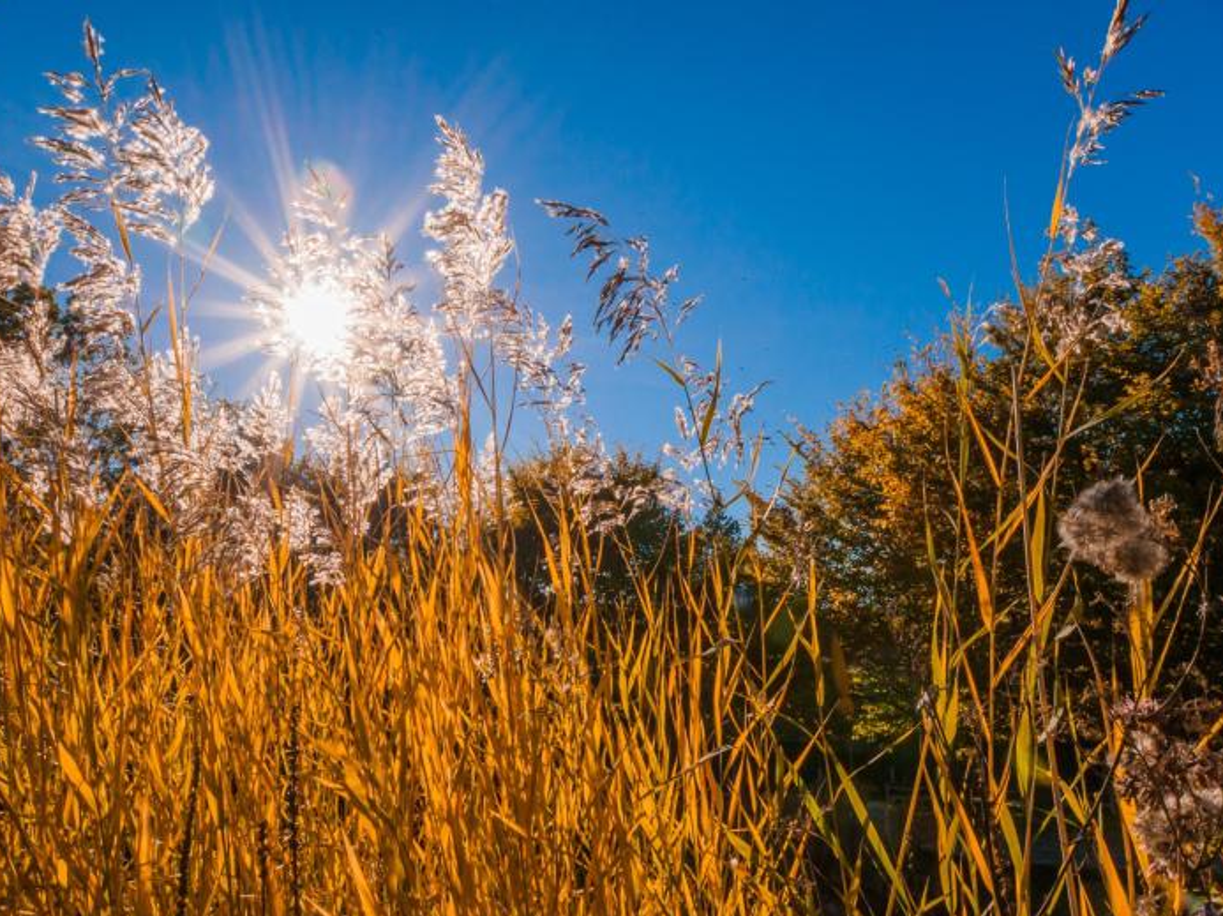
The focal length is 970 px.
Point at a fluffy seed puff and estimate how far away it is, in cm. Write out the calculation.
Location: (1114, 532)
Edge pixels: (1073, 502), (1163, 569)
Apparent size = sqrt((1163 - 1073)**2 + (569 - 502)**2) = 112 px
Actual size ~ 6.0 cm
Depth = focal length * actual size / apparent size = 970 * 6.0 / 112 = 52.0 cm
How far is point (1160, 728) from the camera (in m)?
0.542
